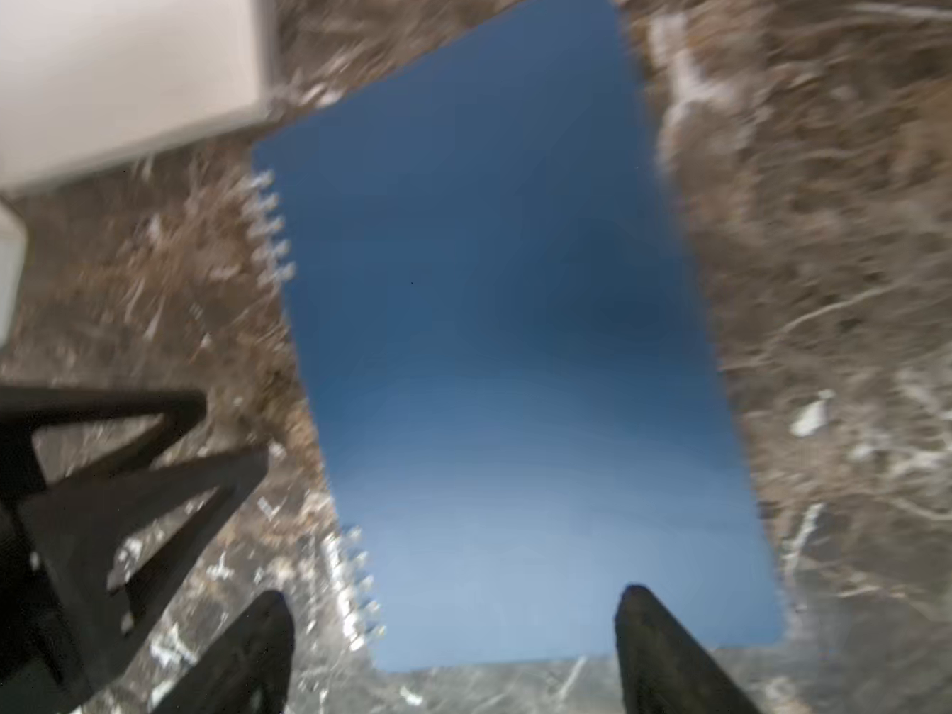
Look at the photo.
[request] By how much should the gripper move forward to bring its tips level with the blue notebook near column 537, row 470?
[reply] I'd say 7.8 cm.
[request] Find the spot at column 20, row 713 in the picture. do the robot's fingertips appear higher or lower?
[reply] The robot's fingertips are higher in the picture.
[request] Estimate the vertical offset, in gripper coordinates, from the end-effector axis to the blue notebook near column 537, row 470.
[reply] You'd move 3.1 cm down.
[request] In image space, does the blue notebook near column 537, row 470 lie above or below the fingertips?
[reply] The blue notebook near column 537, row 470 appears above the fingertips in the 2D image.
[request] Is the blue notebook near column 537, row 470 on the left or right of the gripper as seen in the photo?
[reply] Right for the blue notebook near column 537, row 470.
